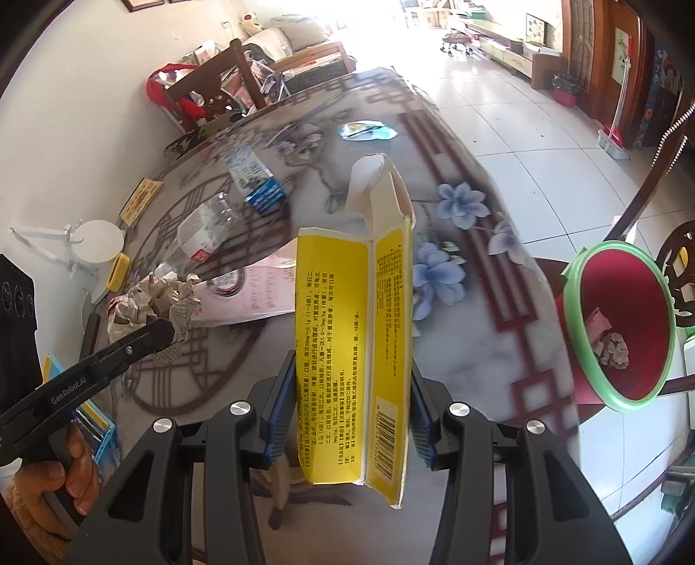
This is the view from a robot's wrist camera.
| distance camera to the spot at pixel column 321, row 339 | 10 cm |
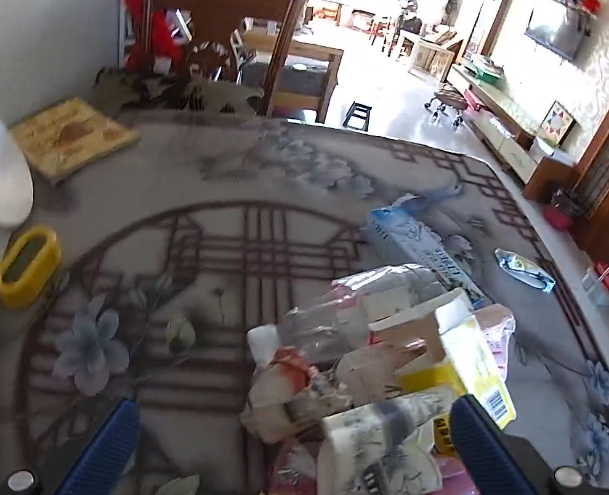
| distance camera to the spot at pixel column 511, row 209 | 59 cm |
